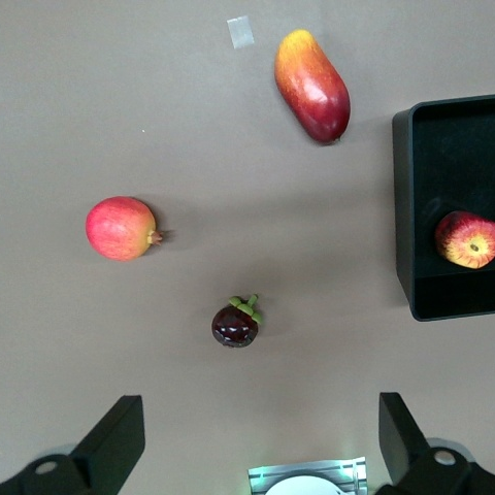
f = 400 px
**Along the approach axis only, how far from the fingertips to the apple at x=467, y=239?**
12.0 in from the fingertips.

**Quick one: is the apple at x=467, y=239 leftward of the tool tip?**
no

